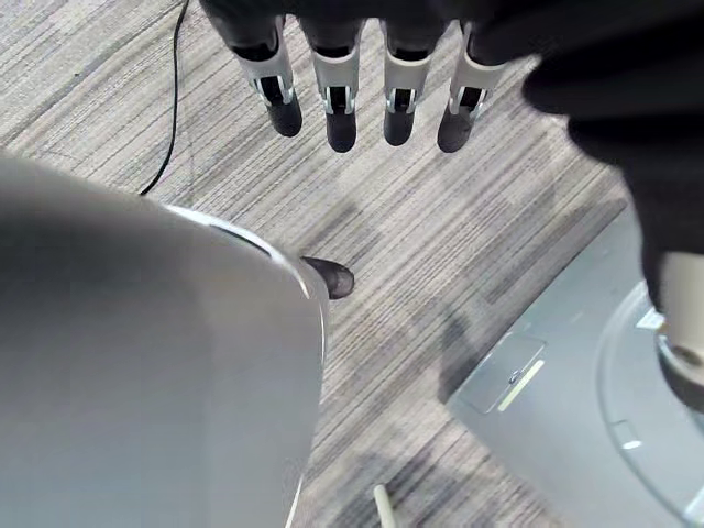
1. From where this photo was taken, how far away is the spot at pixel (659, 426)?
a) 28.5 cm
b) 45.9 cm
a) 28.5 cm
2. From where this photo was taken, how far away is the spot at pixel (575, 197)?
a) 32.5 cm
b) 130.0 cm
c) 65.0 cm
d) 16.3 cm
c) 65.0 cm
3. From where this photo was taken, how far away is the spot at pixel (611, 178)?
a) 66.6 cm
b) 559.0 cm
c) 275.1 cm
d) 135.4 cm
a) 66.6 cm
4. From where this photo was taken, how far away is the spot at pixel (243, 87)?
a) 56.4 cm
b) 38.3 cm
a) 56.4 cm
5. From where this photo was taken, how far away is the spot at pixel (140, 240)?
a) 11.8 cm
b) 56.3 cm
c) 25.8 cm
a) 11.8 cm
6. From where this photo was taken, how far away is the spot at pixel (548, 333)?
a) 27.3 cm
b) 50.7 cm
b) 50.7 cm
